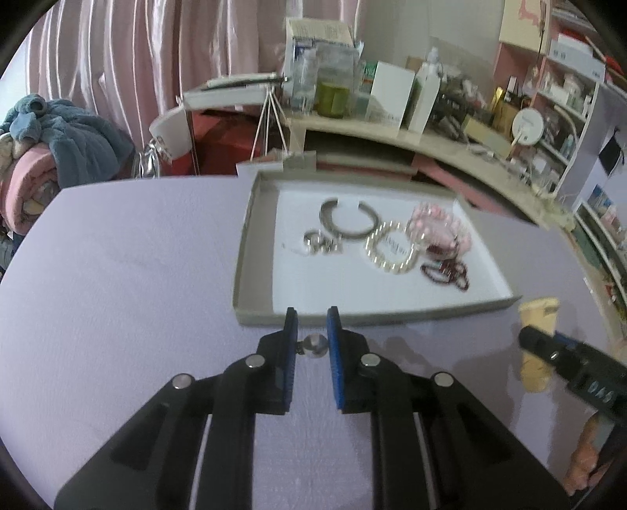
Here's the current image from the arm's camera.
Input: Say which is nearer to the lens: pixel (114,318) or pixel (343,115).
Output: Pixel (114,318).
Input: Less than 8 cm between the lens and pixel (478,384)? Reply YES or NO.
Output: NO.
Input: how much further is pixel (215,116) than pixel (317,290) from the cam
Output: 39.3 cm.
